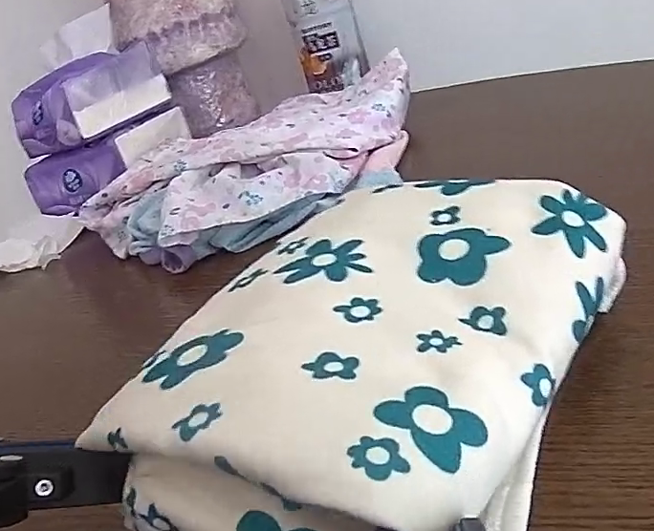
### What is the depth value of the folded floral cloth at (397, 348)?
17.0 centimetres

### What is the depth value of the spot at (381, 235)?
21.3 centimetres

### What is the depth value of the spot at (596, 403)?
21.8 centimetres

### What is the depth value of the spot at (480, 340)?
17.4 centimetres

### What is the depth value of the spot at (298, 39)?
67.6 centimetres

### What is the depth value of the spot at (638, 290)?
26.8 centimetres

